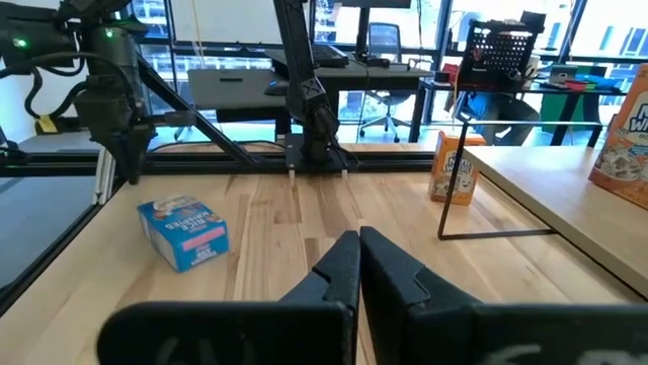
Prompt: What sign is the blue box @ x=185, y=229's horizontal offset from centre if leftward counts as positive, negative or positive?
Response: positive

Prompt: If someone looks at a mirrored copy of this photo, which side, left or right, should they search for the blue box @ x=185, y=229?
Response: right

